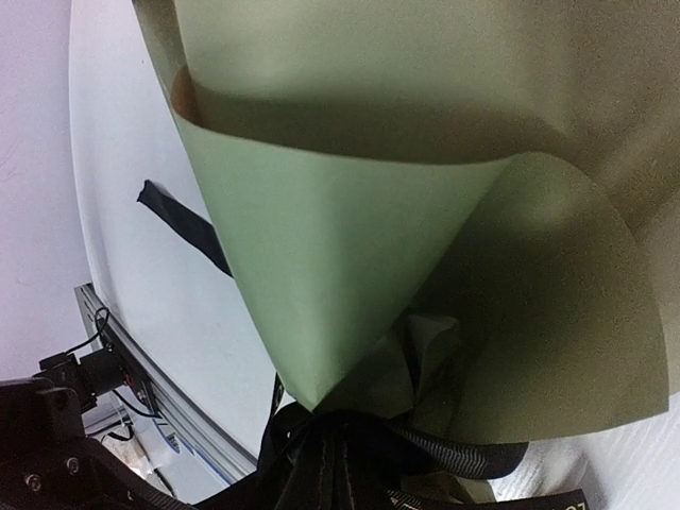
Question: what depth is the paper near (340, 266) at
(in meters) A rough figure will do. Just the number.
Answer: 0.06

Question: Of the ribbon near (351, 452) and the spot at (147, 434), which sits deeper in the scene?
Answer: spot at (147, 434)

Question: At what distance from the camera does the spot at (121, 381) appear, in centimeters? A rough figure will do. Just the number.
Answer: 46

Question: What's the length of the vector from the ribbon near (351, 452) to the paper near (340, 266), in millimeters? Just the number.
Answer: 43

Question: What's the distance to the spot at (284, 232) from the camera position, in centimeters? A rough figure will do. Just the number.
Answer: 5

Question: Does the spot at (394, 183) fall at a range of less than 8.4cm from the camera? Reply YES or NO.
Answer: YES

